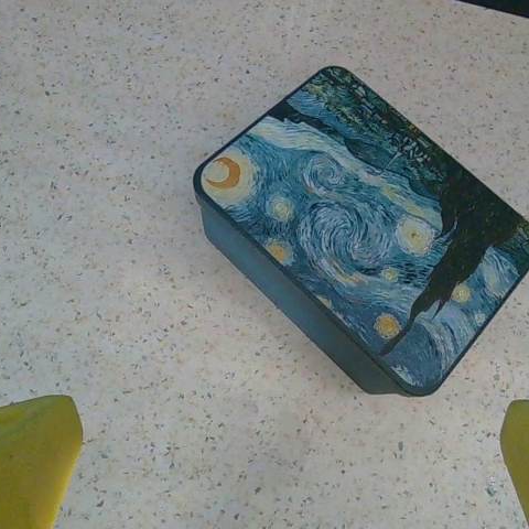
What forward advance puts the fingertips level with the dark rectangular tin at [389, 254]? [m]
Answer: ~0.145 meters
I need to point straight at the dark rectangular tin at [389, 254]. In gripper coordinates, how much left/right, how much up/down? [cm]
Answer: right by 5.4 centimeters, then down by 2.9 centimeters
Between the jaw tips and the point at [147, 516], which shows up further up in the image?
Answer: the jaw tips
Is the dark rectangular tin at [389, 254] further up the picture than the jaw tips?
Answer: yes
